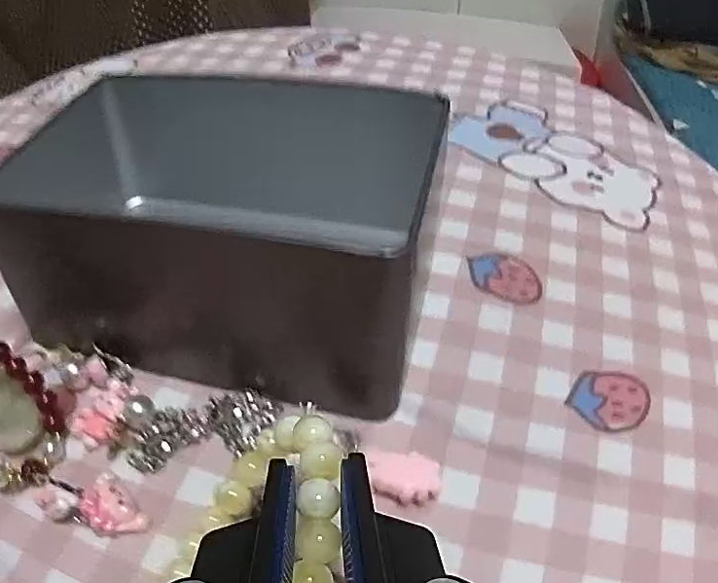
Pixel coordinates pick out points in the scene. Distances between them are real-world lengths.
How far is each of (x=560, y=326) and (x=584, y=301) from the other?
1.9 centimetres

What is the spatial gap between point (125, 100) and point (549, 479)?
0.720 ft

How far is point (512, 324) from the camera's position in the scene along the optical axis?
22.0 cm

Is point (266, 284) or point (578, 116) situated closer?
point (266, 284)

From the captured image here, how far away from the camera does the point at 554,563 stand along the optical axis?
15.3 cm

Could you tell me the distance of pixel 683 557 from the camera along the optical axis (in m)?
0.151

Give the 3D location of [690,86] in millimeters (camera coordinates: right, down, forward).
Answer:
(725, -455, 1115)

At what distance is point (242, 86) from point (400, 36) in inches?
10.04

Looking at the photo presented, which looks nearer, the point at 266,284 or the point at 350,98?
the point at 266,284

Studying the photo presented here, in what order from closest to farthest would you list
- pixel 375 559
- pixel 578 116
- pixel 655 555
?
pixel 375 559 < pixel 655 555 < pixel 578 116

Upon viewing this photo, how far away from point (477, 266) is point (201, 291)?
0.121 m

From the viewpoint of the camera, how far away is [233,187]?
0.844ft

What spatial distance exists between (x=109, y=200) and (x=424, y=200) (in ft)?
0.532

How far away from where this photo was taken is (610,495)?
0.168m

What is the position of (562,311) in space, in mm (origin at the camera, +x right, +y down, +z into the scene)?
(80, 7, 226)

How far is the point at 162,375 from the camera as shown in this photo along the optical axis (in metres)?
0.200

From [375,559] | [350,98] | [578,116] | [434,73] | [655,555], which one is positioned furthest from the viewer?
[434,73]

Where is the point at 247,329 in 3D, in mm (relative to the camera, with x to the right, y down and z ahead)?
(-32, 11, 173)

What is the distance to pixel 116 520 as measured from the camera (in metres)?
0.157

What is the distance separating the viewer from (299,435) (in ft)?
0.448

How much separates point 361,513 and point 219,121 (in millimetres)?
186

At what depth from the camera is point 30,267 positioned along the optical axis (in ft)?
0.581

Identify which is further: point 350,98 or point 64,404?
point 350,98
